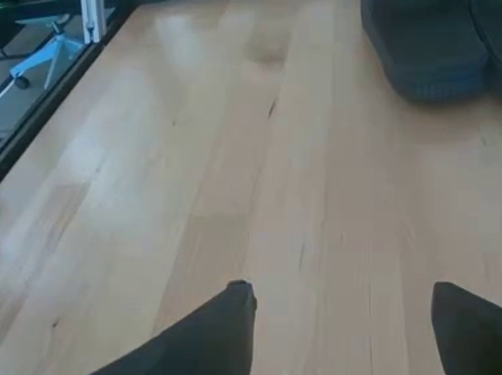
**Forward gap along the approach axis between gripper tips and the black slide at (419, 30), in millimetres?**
317

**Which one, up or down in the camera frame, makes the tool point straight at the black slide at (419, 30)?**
up

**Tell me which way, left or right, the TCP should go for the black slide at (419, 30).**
right

